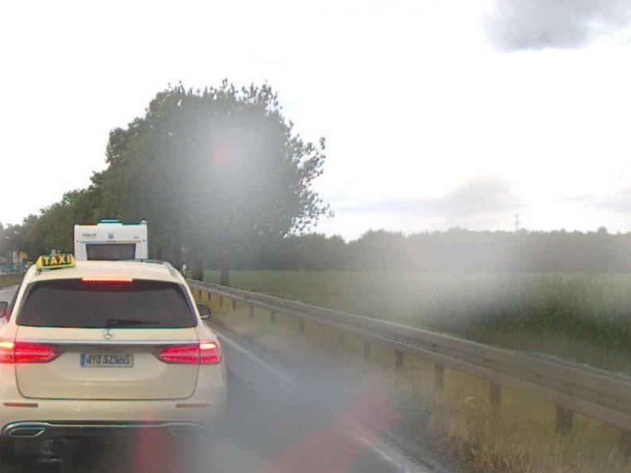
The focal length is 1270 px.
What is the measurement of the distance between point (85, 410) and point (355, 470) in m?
2.08

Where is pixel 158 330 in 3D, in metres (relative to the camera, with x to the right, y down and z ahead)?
(-1.07, 0.61, 8.65)

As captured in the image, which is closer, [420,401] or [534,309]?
[420,401]

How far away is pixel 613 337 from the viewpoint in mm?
28950

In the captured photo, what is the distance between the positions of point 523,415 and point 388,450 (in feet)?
5.13

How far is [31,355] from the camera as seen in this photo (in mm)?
8498

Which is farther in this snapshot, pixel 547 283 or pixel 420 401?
pixel 547 283

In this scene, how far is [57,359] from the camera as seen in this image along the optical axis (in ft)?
27.9

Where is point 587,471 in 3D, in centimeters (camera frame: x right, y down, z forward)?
(175, 146, 850)

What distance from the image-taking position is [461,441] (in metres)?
10.4

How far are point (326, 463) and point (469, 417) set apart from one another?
262 centimetres

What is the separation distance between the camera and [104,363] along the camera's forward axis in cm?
857

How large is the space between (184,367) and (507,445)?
8.06 feet

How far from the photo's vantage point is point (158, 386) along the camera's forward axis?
862cm

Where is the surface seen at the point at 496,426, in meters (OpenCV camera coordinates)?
(1.42, 1.43, 10.26)

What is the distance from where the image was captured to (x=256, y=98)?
73038 mm

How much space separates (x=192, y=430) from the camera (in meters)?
8.61

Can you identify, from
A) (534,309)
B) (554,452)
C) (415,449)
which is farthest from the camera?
(534,309)

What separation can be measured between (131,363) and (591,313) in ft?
73.7

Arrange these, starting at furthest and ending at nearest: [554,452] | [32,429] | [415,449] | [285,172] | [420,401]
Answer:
[285,172] → [420,401] → [415,449] → [554,452] → [32,429]

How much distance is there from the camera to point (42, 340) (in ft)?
27.8

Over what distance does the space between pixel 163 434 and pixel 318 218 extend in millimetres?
62776
